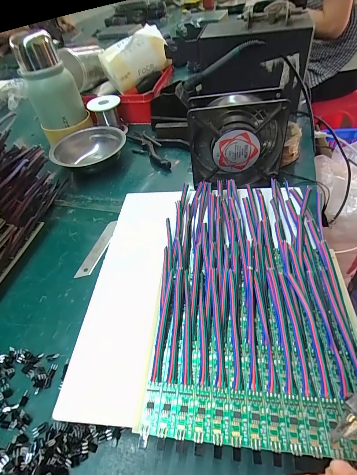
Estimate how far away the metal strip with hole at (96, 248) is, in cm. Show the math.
Endpoints: (116, 221), (79, 278)
True size ≈ 8.8 cm
Size in the image = √((116 - 79)² + (278 - 221)²) = 68 px
Focal length ≈ 270 px
Depth = focal length · true size / size in the image = 270 · 8.8 / 68 = 34.9 cm
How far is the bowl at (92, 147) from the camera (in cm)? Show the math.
Endpoints: (53, 162), (124, 132)
True size ≈ 13.8 cm
Size in the image = √((124 - 53)² + (162 - 132)²) = 77 px
Depth = focal length · true size / size in the image = 270 · 13.8 / 77 = 48.4 cm
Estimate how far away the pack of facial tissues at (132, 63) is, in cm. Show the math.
Endpoints: (106, 76), (165, 40)
True size ≈ 14.6 cm
Size in the image = √((165 - 106)² + (76 - 40)²) = 69 px
Depth = focal length · true size / size in the image = 270 · 14.6 / 69 = 57.1 cm
